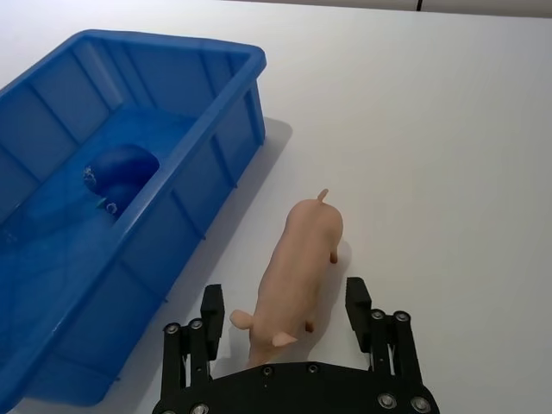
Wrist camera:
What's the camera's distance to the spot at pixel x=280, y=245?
~17.0 centimeters.

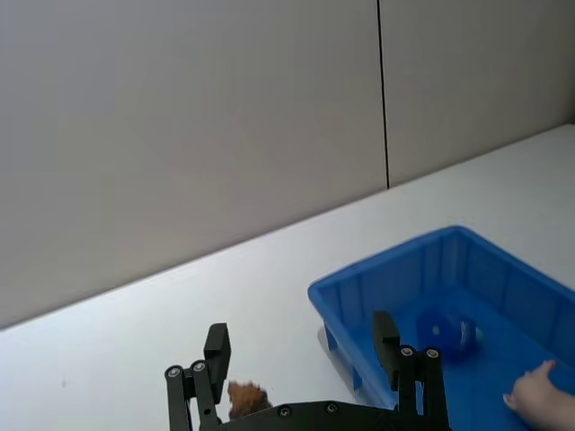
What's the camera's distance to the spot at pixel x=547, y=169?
~56.5 centimeters.

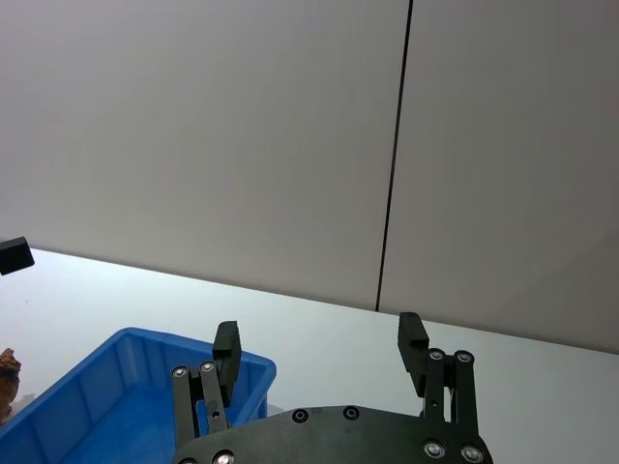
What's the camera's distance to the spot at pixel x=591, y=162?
~41.8 centimeters.

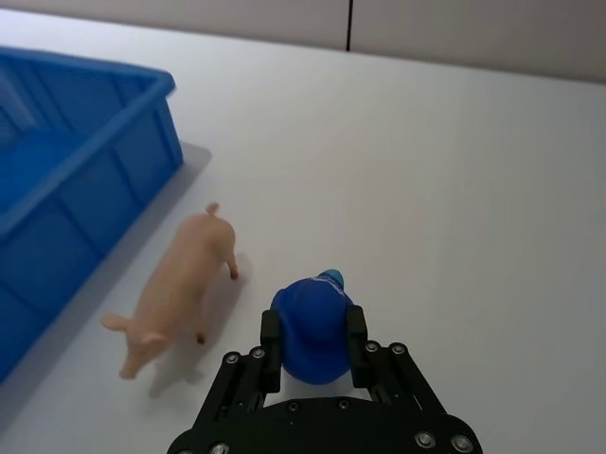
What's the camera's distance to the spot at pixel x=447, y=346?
~20.2 centimeters.

